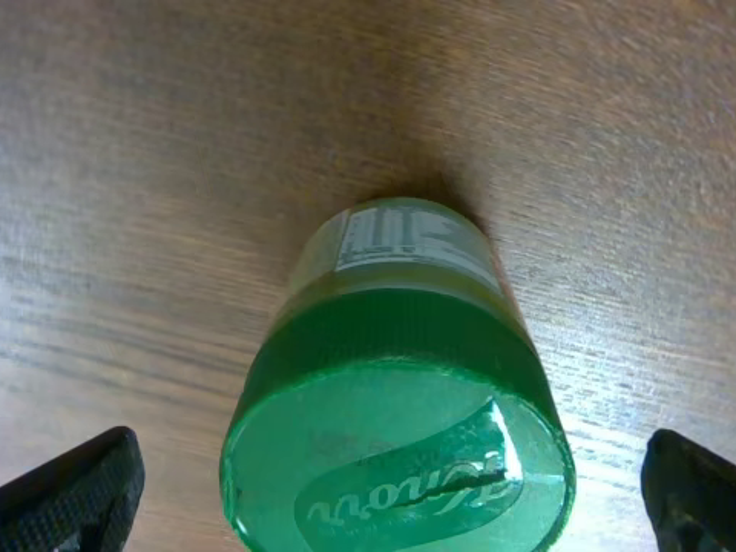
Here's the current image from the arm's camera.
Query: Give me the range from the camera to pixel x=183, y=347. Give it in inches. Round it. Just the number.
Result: 7
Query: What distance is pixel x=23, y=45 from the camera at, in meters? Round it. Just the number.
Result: 0.14
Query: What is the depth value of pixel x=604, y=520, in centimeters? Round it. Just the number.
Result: 21
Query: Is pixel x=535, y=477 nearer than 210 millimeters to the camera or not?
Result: yep
